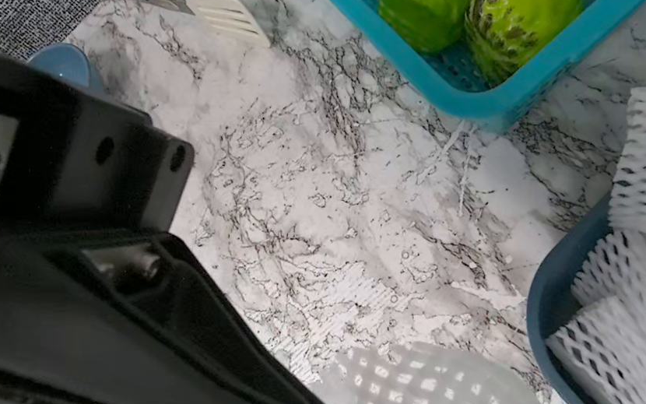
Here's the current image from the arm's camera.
(1) Does the spot at (509, 214) appear deeper in the image than the spot at (227, 255)? (Y/N)
Solution: N
(2) Out of the spot at (520, 367) and the spot at (102, 190), which is closer in?
Solution: The spot at (102, 190)
(3) How far off is the spot at (520, 367) from the spot at (227, 255)? In centimeters, please.
Solution: 24.3 centimeters
(4) Measure the straight-line distance from the spot at (307, 303) to the spot at (577, 45). In centimeters, please.
Solution: 24.0 centimeters
